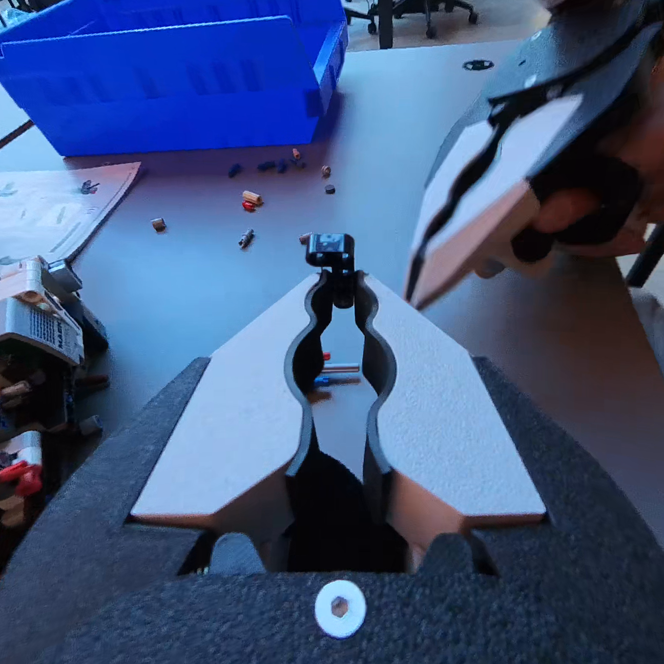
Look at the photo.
lens-to-blue bin at pixel (x=174, y=85) distance (centimetres): 35.1
lens-to-small black lego connector at pixel (x=331, y=250) distance (centimetres): 12.4
lens-to-spot at (x=488, y=117) distance (centimetres): 19.6
lens-to-spot at (x=362, y=518) distance (centimetres): 16.6
